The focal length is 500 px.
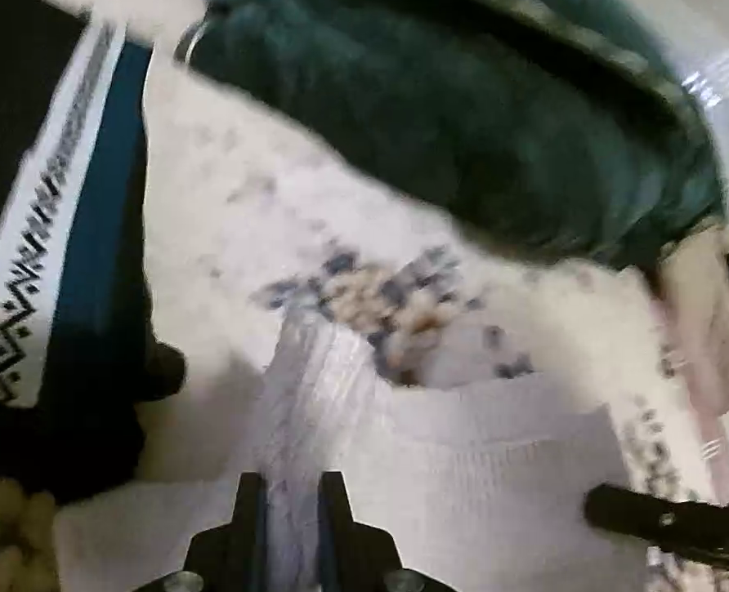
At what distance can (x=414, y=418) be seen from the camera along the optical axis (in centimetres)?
21.1

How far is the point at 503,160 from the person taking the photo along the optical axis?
14.57 inches

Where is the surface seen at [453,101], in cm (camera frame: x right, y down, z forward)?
(7.4, -15.3, 37.0)

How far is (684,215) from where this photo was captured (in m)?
0.576

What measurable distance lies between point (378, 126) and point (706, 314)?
599 mm

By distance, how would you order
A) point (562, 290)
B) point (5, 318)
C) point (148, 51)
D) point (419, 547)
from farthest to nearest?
point (562, 290) > point (148, 51) > point (419, 547) > point (5, 318)

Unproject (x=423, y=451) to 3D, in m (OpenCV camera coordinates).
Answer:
(0.026, 0.064, 0.199)

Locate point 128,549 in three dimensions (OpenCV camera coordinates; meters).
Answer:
(-0.078, 0.086, 0.140)

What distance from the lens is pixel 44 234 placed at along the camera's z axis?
12.3 centimetres

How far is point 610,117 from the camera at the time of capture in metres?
0.404

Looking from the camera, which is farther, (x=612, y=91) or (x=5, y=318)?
(x=612, y=91)

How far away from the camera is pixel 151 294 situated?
0.223 m

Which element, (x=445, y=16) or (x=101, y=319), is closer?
(x=101, y=319)

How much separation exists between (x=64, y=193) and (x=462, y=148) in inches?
12.00

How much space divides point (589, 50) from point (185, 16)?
0.347m

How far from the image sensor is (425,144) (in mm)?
378

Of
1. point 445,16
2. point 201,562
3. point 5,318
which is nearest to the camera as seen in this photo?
point 201,562

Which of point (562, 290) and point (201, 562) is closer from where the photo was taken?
point (201, 562)

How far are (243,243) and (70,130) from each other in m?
0.133

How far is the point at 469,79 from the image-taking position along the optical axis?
37.0cm

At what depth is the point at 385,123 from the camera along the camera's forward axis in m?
0.375

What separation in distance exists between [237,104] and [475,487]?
306mm

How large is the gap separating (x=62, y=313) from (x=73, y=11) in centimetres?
17.5
